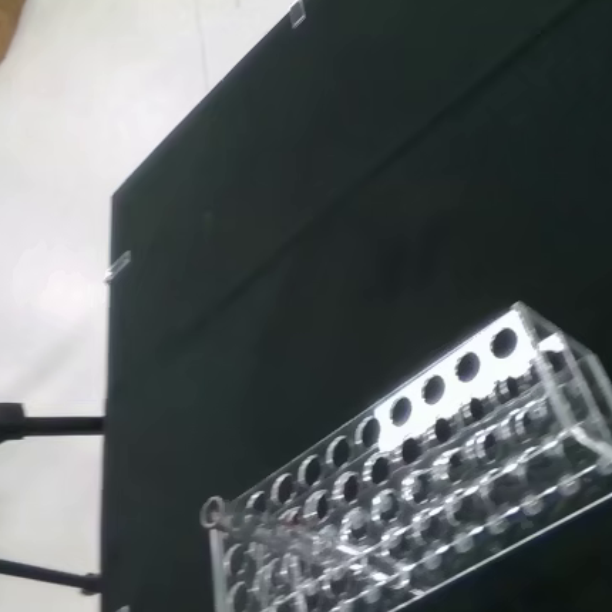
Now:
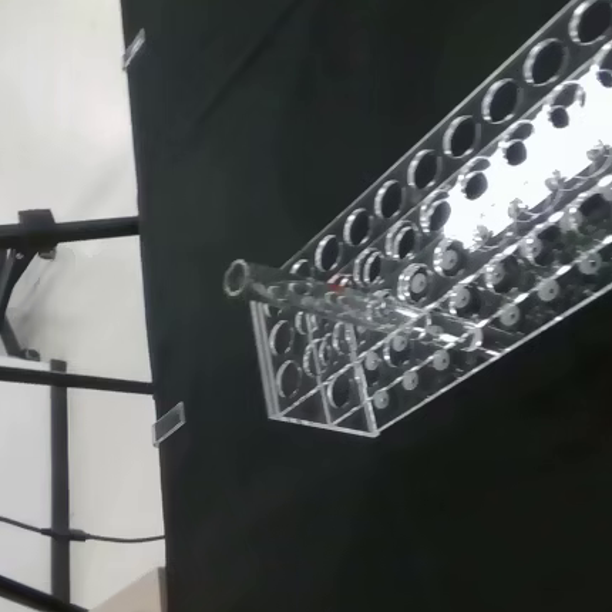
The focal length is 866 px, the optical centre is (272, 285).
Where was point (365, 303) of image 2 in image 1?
[312, 540]
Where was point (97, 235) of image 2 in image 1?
[62, 432]
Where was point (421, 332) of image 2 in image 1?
[358, 569]
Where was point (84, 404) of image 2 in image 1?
[2, 590]
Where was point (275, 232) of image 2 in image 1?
[233, 454]
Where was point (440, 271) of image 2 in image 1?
[378, 518]
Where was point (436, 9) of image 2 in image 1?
[386, 288]
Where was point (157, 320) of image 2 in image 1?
[111, 522]
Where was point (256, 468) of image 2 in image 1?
out of view
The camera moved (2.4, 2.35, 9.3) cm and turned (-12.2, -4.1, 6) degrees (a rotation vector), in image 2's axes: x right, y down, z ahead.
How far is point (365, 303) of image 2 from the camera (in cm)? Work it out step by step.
Same point in image 1: (312, 540)
Lens distortion: small
With the camera's turn undone = (312, 540) rotated by (12.2, 4.1, -6) degrees = (388, 341)
Shift in y = 341 - 303 = 38 px
Pixels from centre = 341 - 285 = 56 px
Depth = (focal length * move down - pixels from centre * move ahead) / shift = (866 * 2.35 - 56 * 9.3) / 38 = (2035.1 - 520.8) / 38 = 1514.3 / 38 = 39.9 cm
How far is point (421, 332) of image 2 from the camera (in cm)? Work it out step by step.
Same point in image 1: (358, 569)
Lens distortion: small
With the camera's turn undone = (358, 569) rotated by (12.2, 4.1, -6) degrees = (435, 364)
Shift in y = 364 - 332 = 32 px
Pixels from centre = 364 - 285 = 79 px
Depth = (focal length * move down - pixels from centre * move ahead) / shift = (866 * 2.35 - 79 * 9.3) / 32 = (2035.1 - 734.7) / 32 = 1300.4 / 32 = 40.6 cm
